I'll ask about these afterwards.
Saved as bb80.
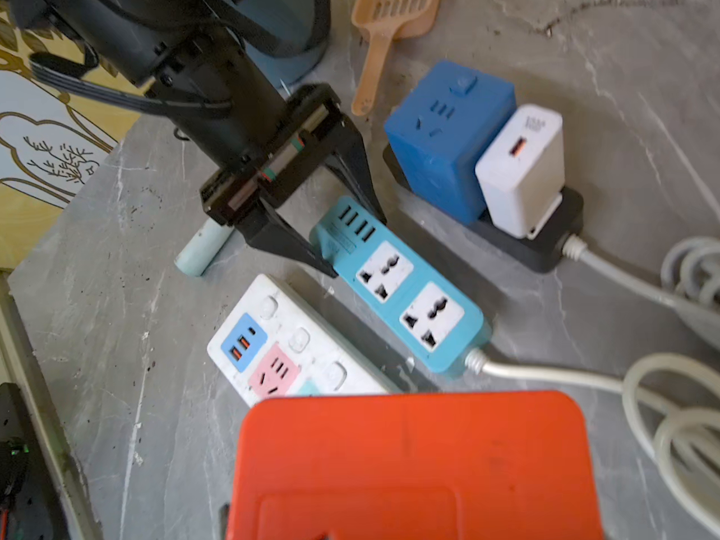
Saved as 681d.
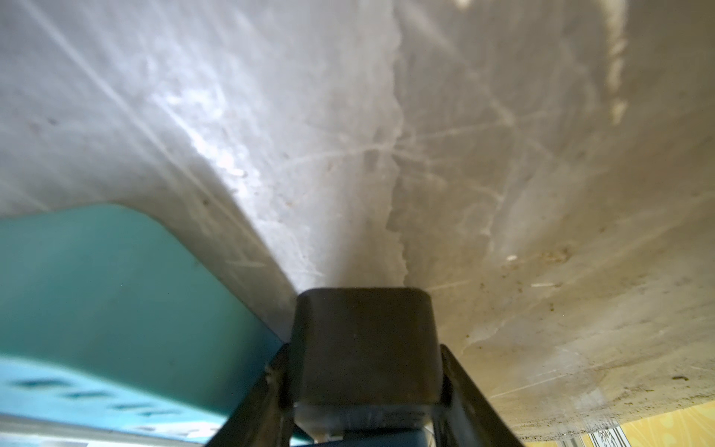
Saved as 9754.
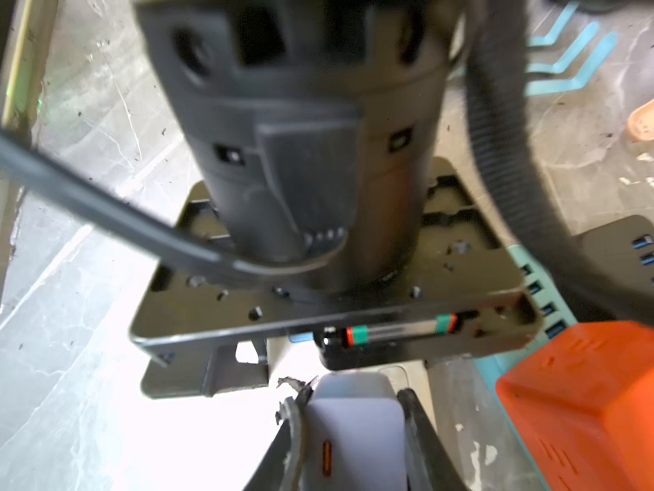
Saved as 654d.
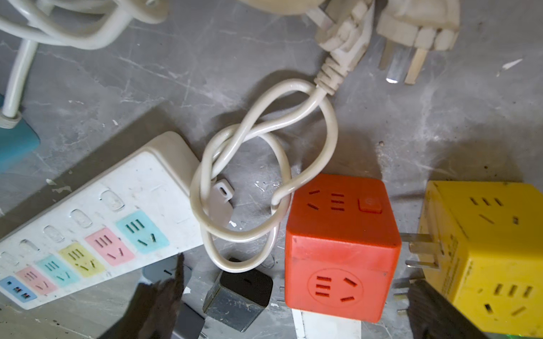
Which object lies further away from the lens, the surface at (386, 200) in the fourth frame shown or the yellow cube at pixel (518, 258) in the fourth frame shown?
the surface at (386, 200) in the fourth frame shown
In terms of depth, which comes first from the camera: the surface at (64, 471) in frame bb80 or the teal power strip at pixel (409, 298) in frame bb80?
the teal power strip at pixel (409, 298) in frame bb80
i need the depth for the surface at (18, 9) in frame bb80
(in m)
0.197 meters
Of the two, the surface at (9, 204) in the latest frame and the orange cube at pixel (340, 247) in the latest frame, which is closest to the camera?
the orange cube at pixel (340, 247) in the latest frame
